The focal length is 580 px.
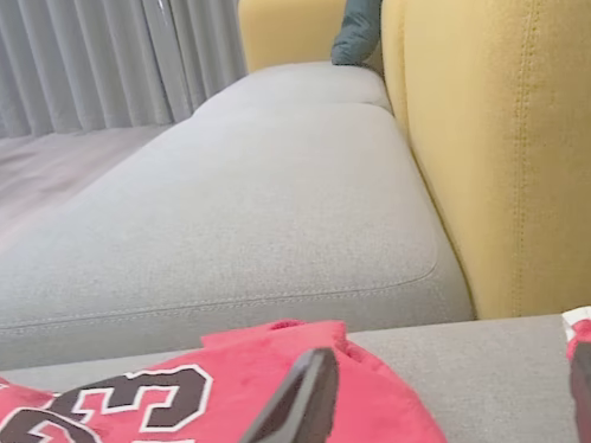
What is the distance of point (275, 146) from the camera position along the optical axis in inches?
42.57

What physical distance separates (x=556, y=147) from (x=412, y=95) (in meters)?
0.83

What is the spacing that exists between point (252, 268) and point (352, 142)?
51.9 centimetres

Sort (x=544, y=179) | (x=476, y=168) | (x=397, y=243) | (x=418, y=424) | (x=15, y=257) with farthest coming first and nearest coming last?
(x=15, y=257) → (x=397, y=243) → (x=476, y=168) → (x=544, y=179) → (x=418, y=424)

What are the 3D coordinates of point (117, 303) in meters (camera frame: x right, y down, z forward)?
(-0.170, 0.083, 0.626)

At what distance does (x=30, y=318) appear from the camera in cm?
63.3

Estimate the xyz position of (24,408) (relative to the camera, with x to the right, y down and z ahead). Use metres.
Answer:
(-0.126, 0.089, 0.303)

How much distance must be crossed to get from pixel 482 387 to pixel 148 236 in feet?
1.61

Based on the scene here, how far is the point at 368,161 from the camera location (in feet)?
3.14

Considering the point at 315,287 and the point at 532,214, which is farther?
the point at 315,287

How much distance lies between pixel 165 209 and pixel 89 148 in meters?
2.77

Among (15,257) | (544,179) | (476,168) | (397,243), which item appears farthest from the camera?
(15,257)

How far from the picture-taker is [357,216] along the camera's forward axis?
715 millimetres

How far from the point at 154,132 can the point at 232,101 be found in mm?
2078

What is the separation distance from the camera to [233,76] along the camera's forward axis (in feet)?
12.65

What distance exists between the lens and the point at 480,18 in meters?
0.55

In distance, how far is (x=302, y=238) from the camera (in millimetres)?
668

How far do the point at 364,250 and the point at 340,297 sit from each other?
7.3 cm

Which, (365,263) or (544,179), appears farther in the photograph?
(365,263)

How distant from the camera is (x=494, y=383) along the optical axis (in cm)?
32.1

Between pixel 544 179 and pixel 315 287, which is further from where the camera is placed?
pixel 315 287

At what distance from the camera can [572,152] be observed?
46.5cm

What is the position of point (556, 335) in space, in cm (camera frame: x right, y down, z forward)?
(17.9, 7.7, 37.6)
